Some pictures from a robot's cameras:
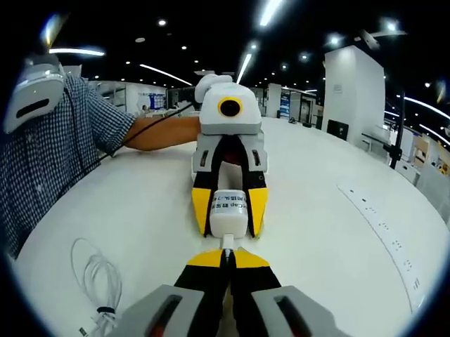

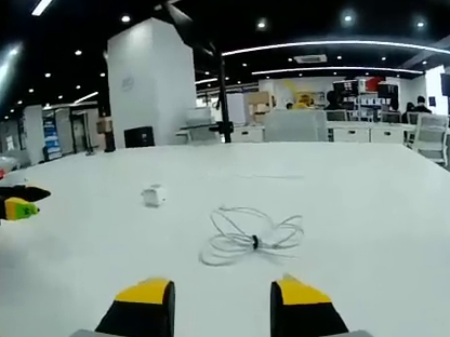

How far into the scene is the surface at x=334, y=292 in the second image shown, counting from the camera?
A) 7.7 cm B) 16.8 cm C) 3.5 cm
B
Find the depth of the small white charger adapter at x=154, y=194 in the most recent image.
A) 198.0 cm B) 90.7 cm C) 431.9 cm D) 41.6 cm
D
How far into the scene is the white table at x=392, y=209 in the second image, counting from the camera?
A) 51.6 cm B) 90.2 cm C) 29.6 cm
C
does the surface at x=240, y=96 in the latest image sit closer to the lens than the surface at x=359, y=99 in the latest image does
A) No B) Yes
B
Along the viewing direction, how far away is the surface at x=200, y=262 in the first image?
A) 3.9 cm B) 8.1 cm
B
